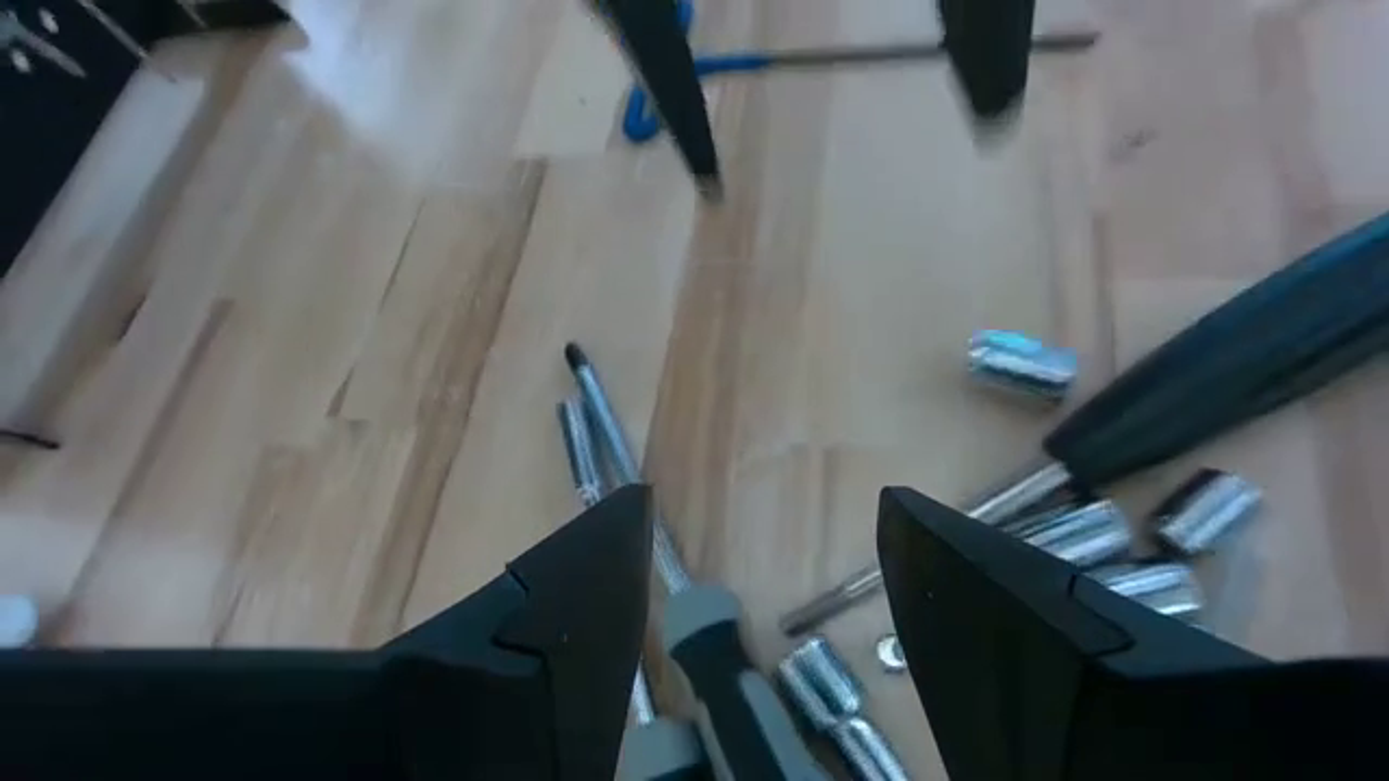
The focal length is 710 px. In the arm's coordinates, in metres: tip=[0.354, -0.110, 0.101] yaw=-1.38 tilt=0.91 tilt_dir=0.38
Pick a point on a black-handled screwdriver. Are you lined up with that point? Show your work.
Black-handled screwdriver: pixel (1298, 328)
Going straight down, the gripper lands at: (815, 630)
Gap right in the image ≈ 0.119 m
Gap up in the image ≈ 0.058 m
Image right, in the arm's axes = (cos(yaw), sin(yaw)) = (cos(-1.38), sin(-1.38)) = (0.190, -0.982)
Image up, in the arm's axes = (-sin(yaw), cos(yaw)) = (0.982, 0.190)
Move = gap right * image right + gap up * image up = 0.119 * (0.190, -0.982) + 0.058 * (0.982, 0.190) = (0.080, -0.106) m
New position = tip + move = (0.354, -0.110) + (0.080, -0.106) = (0.434, -0.216) m
Length of the move = sqrt(0.080^2 + (-0.106)^2) = 0.133 m
Lined up (within 0.02 m)? 0.133 >= 0.02, so no
